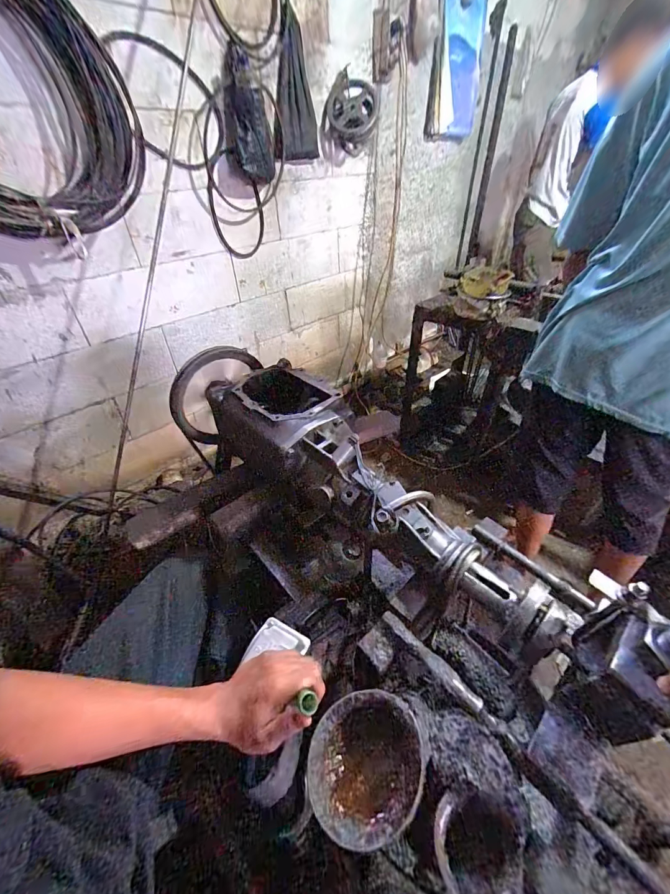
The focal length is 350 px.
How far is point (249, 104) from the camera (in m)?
1.11
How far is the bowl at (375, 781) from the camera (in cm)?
37.0
